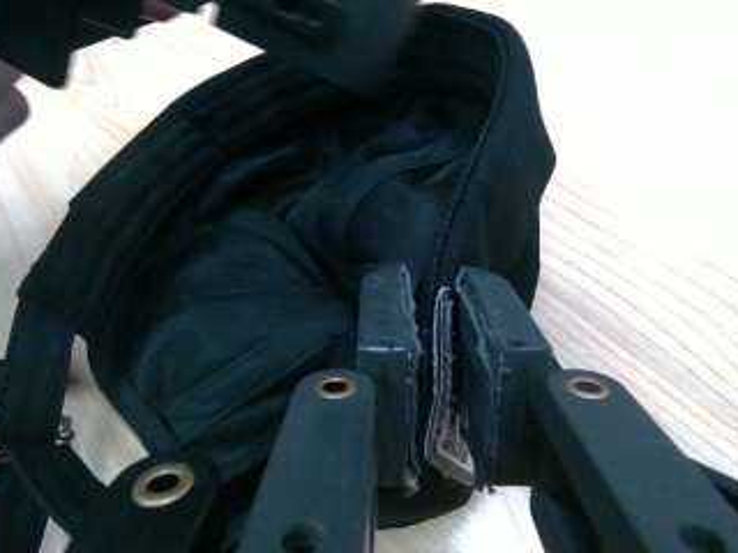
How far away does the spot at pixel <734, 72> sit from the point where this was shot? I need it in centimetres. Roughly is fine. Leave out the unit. 29
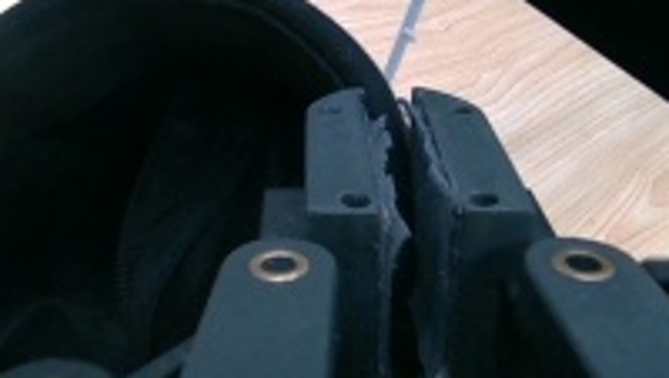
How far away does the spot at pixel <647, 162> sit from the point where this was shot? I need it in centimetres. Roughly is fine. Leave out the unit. 46
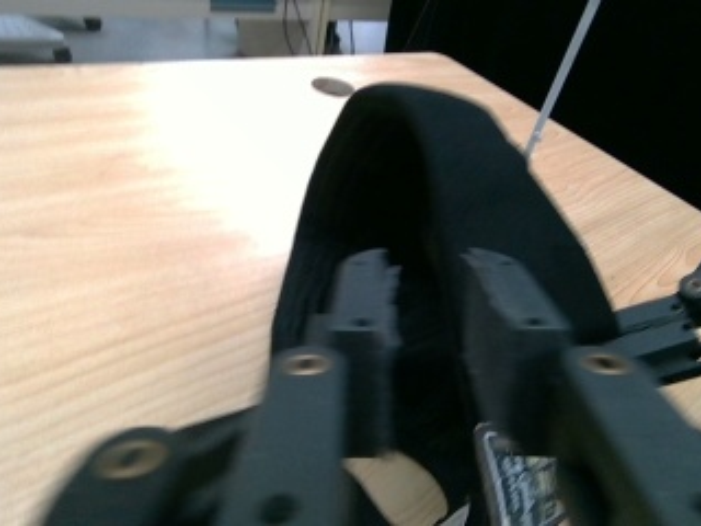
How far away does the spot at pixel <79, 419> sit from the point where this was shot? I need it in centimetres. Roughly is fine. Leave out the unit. 21
